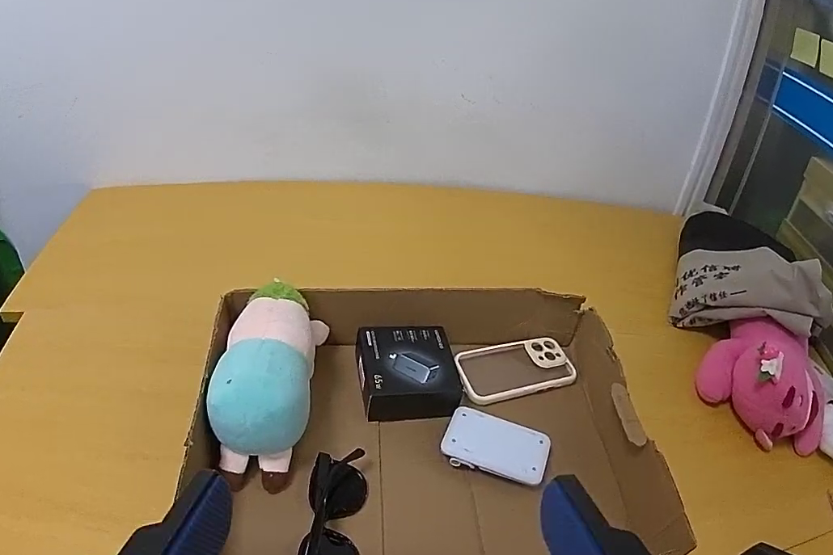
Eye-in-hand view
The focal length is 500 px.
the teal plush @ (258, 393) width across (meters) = 0.093
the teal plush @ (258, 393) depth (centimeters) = 41.7
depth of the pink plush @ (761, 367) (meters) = 0.492
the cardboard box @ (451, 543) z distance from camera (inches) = 16.9
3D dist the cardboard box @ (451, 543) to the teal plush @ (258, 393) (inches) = 8.7
